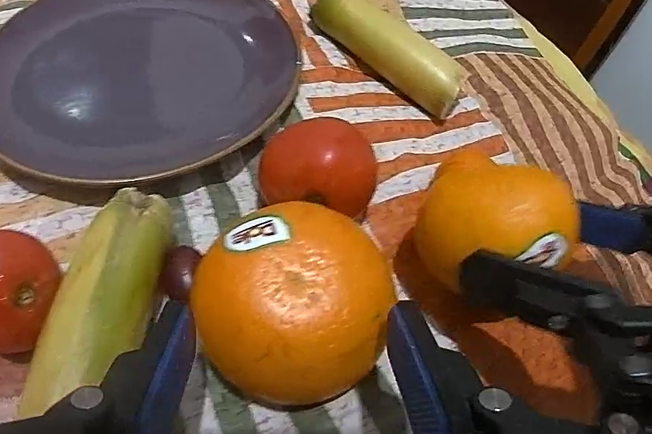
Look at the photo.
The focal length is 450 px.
Q: The red tomato at (318, 167): which way does the purple plate at (135, 75) have to move to get there, right or left?
A: right
Q: If the fingers spread to 4 centimetres, is the large orange at (292, 300) narrow enough for them? Return a boolean.
A: false
Q: Moving the large orange at (292, 300) horizontally to reach the purple plate at (135, 75): right or left?
A: left
Q: Could you work out how the yellow-green gourd at (101, 302) must move to reach the red tomato at (318, 167), in terms of the camera's left/right, up/down and forward/back? No need to be exact.
A: right 7 centimetres; up 5 centimetres; forward 4 centimetres
Q: which direction in depth does the purple plate at (135, 75) travel to get to the large orange at (292, 300): farther from the camera or closer to it?
A: closer
Q: Say whether the purple plate at (135, 75) appears up or down from the large orange at (292, 300) in the image.
A: up
